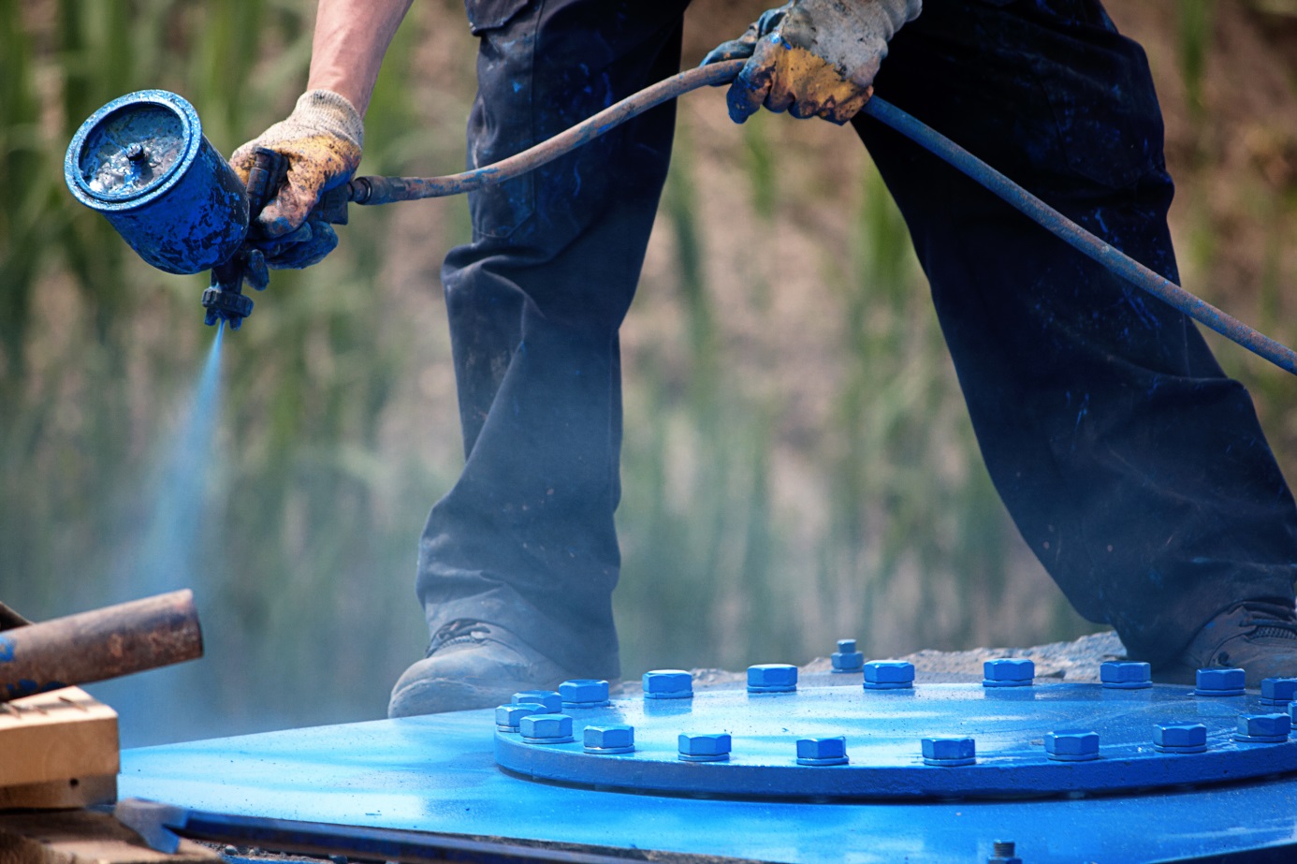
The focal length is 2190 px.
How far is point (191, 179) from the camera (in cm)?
176.4
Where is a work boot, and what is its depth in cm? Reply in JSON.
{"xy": [473, 669], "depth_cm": 225.7}
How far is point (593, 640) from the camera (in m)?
2.43
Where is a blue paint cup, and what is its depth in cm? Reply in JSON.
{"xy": [158, 182], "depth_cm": 176.1}
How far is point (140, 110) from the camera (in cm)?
179.9
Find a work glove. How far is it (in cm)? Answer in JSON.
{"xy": [308, 177], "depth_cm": 192.7}
